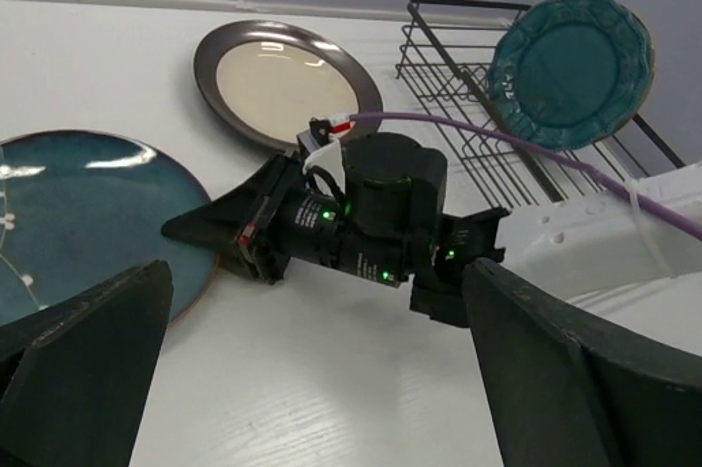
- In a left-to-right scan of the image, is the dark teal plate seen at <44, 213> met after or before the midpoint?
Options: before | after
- before
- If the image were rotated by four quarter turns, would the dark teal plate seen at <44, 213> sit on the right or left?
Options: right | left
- left
